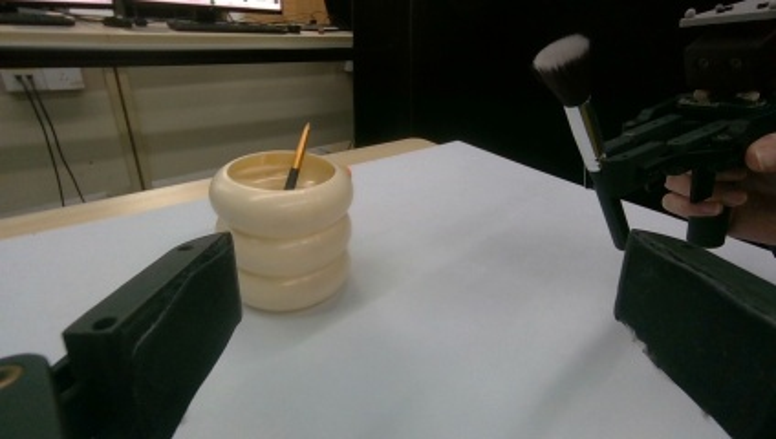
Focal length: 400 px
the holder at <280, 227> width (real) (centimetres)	8.4
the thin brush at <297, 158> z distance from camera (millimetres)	318
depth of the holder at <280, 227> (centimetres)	26.1
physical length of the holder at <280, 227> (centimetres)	12.8
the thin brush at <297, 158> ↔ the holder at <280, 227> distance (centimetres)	7.9
